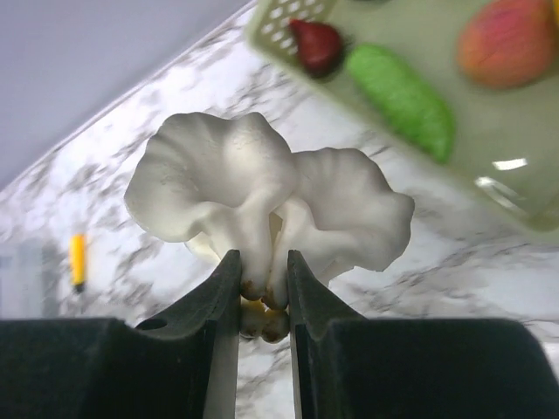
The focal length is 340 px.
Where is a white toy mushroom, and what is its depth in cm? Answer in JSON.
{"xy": [253, 192], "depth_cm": 15.1}
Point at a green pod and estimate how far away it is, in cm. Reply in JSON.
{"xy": [402, 100], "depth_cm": 28.3}
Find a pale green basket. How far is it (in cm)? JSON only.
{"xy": [489, 166], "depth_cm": 28.5}
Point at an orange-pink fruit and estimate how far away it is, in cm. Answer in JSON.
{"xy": [511, 39], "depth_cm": 24.2}
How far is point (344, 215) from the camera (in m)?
0.167
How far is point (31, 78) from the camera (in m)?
0.459
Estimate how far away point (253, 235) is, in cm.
14.2
